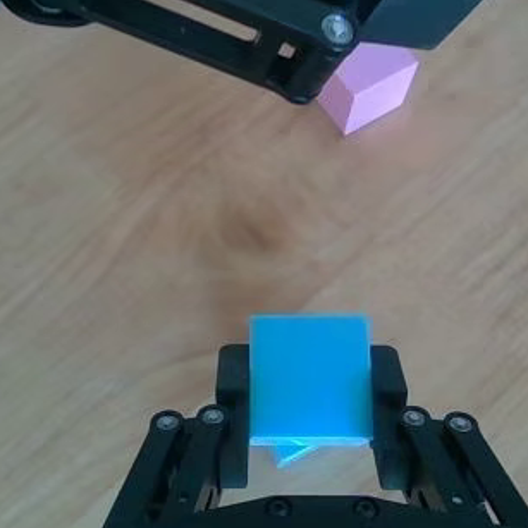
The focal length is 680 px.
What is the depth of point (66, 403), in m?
0.230
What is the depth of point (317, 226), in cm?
26.1
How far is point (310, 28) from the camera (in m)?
0.097
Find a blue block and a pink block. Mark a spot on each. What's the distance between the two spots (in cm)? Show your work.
Blue block: at (310, 358), depth ~ 15.8 cm
Pink block: at (368, 86), depth ~ 25.3 cm
Difference across the image ~ 8.3 cm
Depth difference = 25.3 - 15.8 = 9.5 cm
Total distance = sqrt(difference across the image**2 + depth difference**2) = sqrt(8.3**2 + 9.5**2) = 12.6 cm
